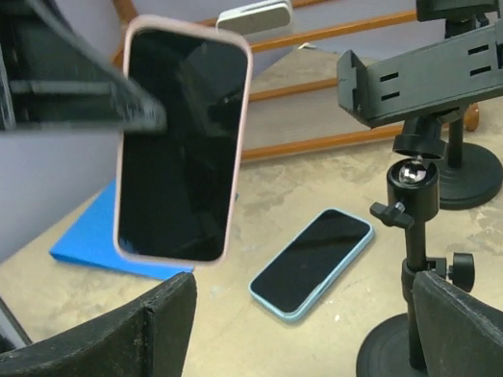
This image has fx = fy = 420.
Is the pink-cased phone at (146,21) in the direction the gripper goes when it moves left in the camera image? yes
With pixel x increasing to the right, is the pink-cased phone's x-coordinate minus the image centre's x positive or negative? negative
